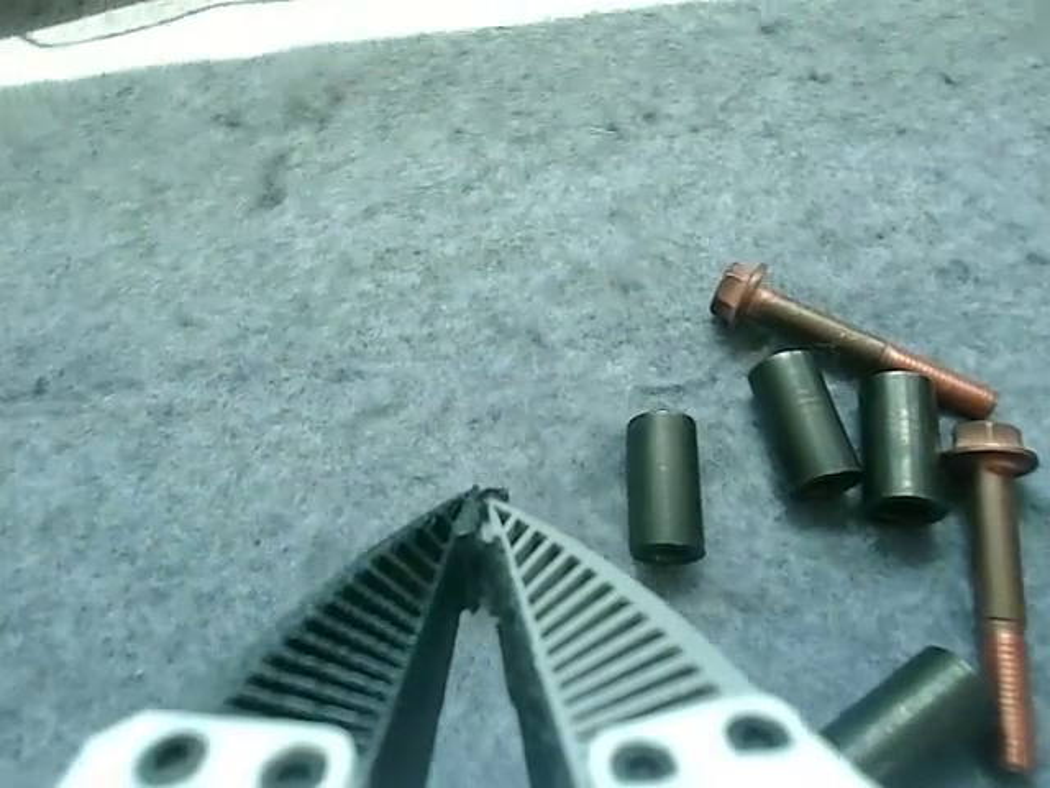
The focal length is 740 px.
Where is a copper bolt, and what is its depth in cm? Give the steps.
Pixel: (742, 296)
Opposite edges: (719, 284), (992, 389)
Apparent size = √((992 − 719)² + (389 − 284)²) = 292 px
Actual size ≈ 7.4 cm
Depth = focal length × actual size ÷ apparent size = 740 × 7.4 ÷ 292 = 18.8 cm
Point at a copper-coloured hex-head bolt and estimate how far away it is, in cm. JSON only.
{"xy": [990, 452], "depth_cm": 17.3}
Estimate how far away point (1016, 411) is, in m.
0.193
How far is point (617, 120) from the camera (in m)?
0.257
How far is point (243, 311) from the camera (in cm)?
23.2
